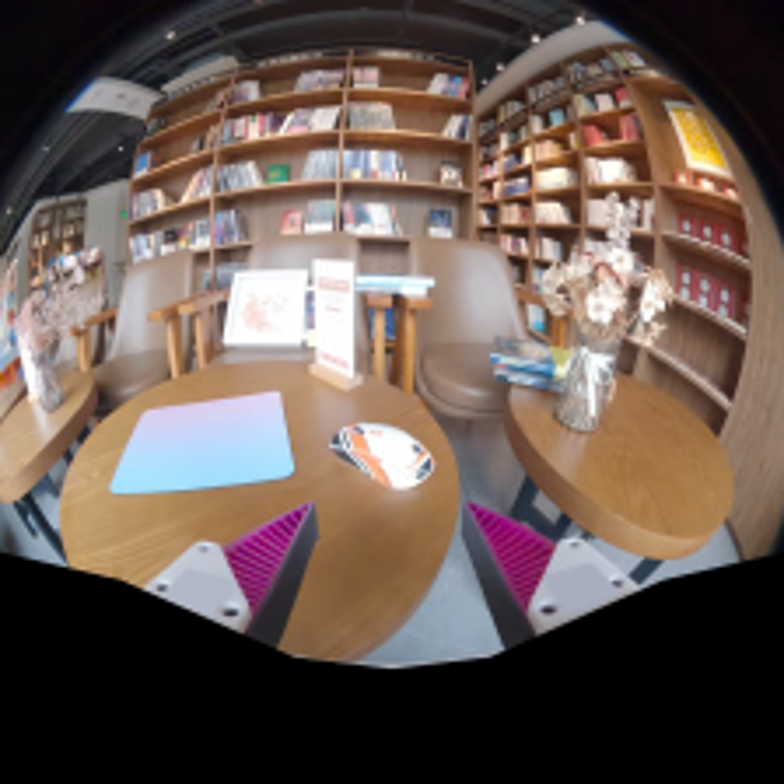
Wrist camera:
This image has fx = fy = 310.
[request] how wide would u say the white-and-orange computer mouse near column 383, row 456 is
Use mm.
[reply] 59 mm wide.
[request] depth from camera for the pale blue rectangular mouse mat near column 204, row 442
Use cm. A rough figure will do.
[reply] Its depth is about 35 cm.
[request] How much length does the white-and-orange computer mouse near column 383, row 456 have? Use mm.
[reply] Around 105 mm, longest side.
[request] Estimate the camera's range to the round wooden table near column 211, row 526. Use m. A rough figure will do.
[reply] Maybe 0.24 m.
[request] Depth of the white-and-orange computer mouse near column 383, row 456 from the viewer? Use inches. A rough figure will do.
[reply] About 13 in.
